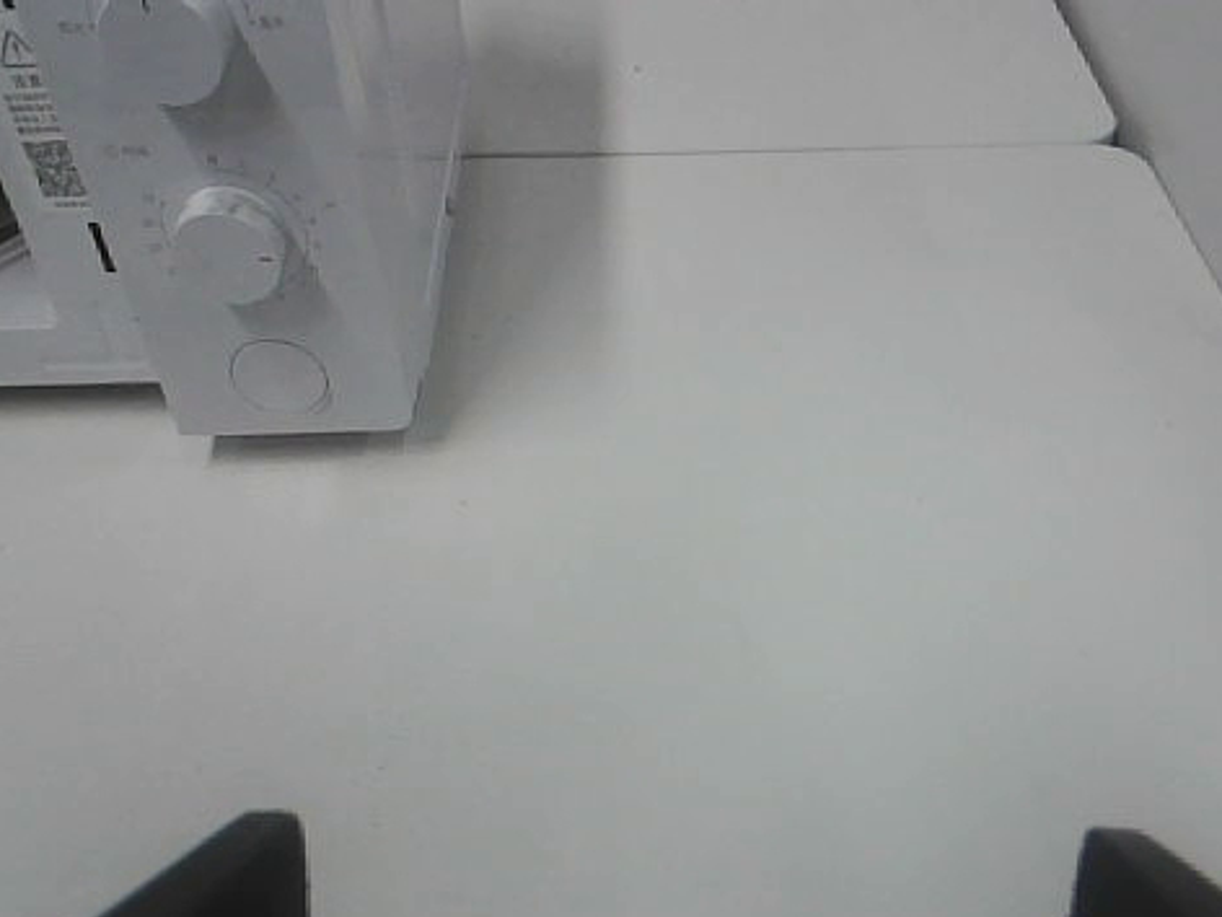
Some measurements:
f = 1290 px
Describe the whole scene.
A white tabletop with rounded corners fills most of the view and is largely bare, with a seam running across it toward the back. At the upper left stands a white appliance with dials, printed markings and a warning label, probably a microwave. Two dark, blurry shapes, likely the gripper's fingertips, poke in at the bottom left and bottom right.

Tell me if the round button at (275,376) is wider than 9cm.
No

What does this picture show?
It shows a white appliance that looks like a microwave, with round knobs on its front, standing on a mostly empty white surface.

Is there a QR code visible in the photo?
Yes, there is a QR code near the left edge of the photo.

